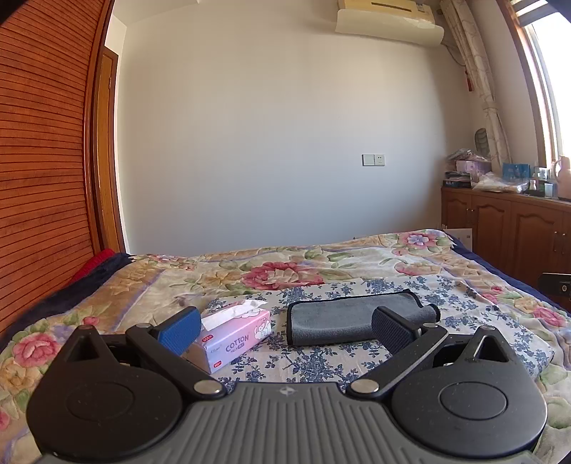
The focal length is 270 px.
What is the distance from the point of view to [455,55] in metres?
1.508

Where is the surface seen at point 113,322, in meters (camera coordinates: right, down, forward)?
(-0.440, 0.189, 0.546)

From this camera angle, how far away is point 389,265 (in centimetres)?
88.7

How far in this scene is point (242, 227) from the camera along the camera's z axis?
188.6cm

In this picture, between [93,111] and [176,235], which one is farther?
[176,235]

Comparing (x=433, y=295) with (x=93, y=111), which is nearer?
(x=433, y=295)

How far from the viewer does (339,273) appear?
880 mm

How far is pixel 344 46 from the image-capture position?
1.550 m

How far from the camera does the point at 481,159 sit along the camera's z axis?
145.7 centimetres

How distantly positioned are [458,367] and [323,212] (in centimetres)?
185.0

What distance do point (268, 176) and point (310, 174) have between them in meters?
0.294

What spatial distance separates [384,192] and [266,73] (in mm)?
1234

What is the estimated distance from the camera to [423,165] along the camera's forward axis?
5.901 feet

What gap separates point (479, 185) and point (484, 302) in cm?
127.7

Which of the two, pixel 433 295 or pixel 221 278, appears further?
pixel 221 278

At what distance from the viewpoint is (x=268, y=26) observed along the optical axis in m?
1.492

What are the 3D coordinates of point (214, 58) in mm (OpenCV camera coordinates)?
(-544, -1404, 1550)

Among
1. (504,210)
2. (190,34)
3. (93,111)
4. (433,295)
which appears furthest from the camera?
(190,34)

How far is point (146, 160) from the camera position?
5.659 ft

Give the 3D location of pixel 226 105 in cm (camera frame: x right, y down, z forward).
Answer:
(-43.3, -100.4, 165.8)

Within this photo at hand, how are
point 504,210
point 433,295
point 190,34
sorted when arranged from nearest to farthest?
point 433,295 → point 504,210 → point 190,34

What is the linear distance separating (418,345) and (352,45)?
2197 millimetres

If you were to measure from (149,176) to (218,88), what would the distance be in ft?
2.710
